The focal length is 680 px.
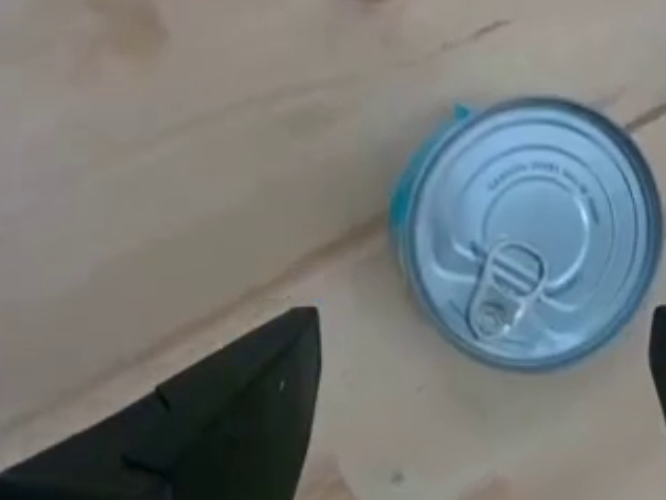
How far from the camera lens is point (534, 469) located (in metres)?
0.25

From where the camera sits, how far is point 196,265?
22.6 centimetres

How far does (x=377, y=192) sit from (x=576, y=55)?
0.09m

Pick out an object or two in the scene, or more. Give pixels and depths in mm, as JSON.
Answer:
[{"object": "can", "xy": [528, 232], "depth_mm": 205}]

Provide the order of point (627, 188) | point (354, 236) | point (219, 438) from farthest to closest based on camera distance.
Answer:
point (354, 236) → point (627, 188) → point (219, 438)

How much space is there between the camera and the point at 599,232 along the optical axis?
0.678 ft

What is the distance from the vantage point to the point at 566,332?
20.9 centimetres

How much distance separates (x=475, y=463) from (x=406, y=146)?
0.382ft

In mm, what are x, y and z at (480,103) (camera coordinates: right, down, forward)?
(51, -51, 230)

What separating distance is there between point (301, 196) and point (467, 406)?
0.10 metres

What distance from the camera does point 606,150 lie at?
0.20 m

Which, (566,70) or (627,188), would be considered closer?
(627,188)

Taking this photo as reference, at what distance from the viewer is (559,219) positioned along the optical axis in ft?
0.67

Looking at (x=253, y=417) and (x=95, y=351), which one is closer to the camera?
(x=253, y=417)

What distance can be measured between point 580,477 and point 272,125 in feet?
0.56

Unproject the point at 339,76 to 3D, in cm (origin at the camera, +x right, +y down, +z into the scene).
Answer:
(0.3, -5.7, 22.4)

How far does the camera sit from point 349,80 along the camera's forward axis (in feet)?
0.74

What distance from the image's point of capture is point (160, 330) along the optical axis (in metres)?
0.23
